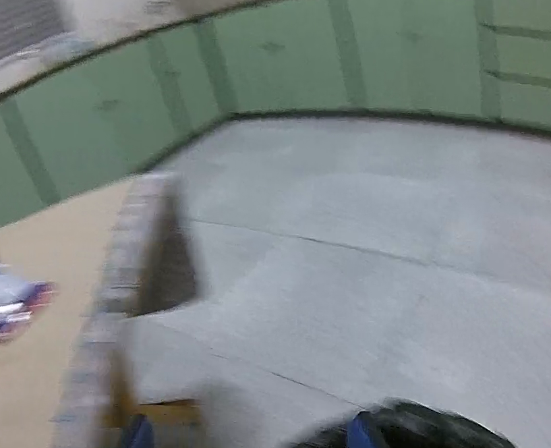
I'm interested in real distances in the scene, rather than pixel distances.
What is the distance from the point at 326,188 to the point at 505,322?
3.001ft

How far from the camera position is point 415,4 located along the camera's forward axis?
1.741 m

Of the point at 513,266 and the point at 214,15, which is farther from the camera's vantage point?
the point at 214,15

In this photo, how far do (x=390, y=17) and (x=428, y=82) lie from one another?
38.1 centimetres

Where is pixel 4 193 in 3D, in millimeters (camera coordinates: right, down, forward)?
(-1221, -199, 1606)

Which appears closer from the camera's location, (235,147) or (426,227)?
(426,227)

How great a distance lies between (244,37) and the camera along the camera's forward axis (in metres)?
2.376

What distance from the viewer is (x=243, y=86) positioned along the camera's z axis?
102.35 inches

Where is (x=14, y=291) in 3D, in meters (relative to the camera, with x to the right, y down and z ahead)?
(-0.279, 0.060, 0.377)

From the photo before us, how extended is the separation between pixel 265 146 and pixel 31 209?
124.9cm

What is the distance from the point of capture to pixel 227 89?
8.800 ft

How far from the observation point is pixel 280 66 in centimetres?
237.4

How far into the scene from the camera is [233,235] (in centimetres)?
146.5

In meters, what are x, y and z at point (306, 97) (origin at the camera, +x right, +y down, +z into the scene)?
(0.188, -0.764, 2.402)

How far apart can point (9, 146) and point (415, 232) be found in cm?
172.3

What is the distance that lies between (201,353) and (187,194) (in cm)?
105.1

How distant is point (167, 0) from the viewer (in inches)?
111.38

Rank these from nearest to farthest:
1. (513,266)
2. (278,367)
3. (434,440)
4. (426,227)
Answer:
(434,440) → (278,367) → (513,266) → (426,227)

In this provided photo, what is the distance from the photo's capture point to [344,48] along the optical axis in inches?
82.39

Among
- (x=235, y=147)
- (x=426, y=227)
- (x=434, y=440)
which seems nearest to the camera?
(x=434, y=440)

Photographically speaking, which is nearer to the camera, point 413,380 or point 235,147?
point 413,380

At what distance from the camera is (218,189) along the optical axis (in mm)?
1865

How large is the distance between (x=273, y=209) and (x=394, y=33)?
1.159 metres
